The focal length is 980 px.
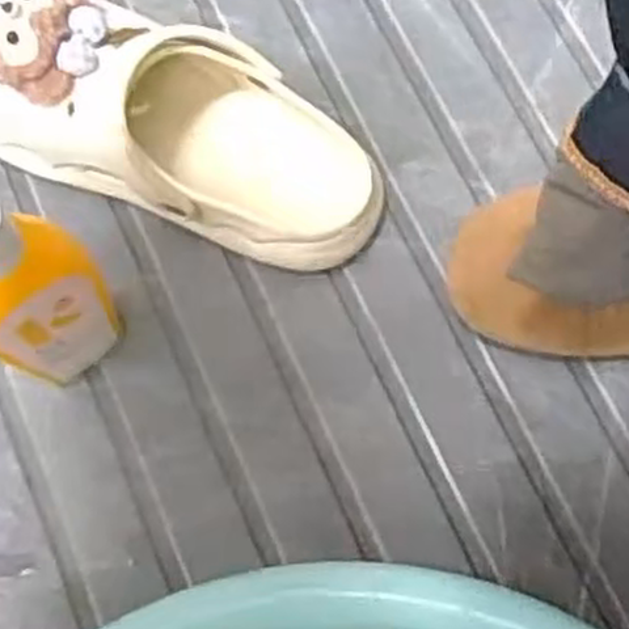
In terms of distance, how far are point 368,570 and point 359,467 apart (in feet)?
0.467

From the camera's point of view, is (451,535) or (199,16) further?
(199,16)

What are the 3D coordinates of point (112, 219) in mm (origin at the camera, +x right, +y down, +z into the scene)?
(-119, -56, 581)

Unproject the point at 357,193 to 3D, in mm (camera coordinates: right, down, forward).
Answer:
(24, -68, 549)

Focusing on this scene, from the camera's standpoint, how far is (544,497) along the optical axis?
53.7 centimetres

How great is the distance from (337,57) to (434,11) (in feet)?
0.236

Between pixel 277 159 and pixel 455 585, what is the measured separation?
263mm

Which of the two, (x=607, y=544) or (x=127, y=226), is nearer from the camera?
(x=607, y=544)

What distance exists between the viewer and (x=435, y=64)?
62.4 cm

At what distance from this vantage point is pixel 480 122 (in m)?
0.611

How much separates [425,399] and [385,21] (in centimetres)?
24.9

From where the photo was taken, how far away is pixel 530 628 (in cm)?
39.5

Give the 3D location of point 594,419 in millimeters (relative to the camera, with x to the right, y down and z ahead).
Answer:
(157, 59, 554)

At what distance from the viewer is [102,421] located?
0.556 metres

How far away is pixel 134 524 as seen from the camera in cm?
53.6

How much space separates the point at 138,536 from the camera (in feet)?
1.749

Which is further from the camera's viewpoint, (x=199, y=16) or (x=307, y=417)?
(x=199, y=16)

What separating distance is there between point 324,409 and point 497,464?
0.100m

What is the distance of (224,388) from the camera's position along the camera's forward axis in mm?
560

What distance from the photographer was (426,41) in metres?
0.627

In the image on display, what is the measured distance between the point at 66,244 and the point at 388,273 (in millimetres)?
200
